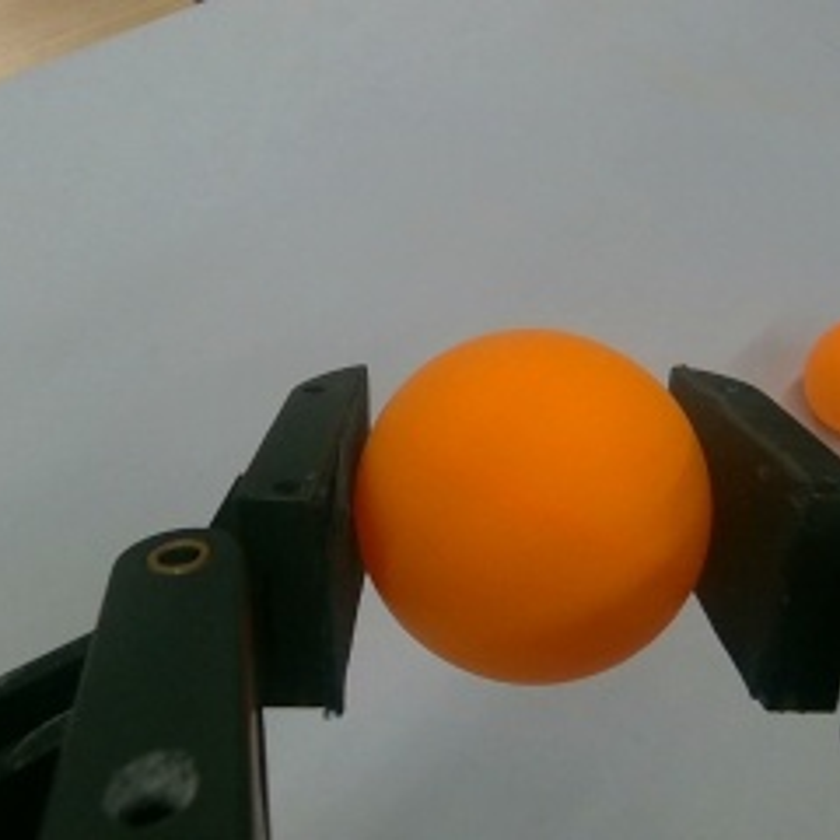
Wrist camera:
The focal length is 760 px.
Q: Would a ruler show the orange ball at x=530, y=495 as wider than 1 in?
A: yes
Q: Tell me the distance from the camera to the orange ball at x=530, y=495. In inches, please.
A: 3.2 in
